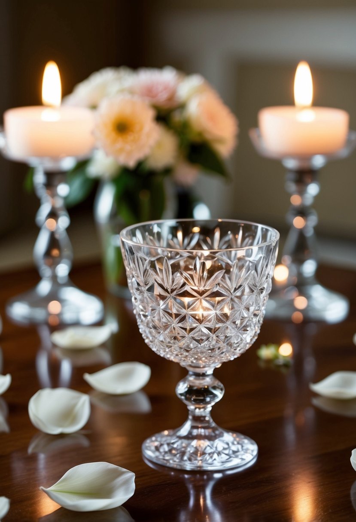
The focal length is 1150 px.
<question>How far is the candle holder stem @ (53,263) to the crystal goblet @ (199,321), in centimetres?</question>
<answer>30.9 centimetres</answer>
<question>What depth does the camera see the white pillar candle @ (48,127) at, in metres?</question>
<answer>0.896 metres</answer>
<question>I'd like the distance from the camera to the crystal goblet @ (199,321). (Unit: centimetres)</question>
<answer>65.5 centimetres</answer>
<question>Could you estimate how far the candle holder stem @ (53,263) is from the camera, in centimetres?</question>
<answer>94.0 centimetres</answer>
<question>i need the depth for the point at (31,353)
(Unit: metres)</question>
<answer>0.812 metres</answer>
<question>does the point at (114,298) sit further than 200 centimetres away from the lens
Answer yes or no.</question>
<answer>No</answer>
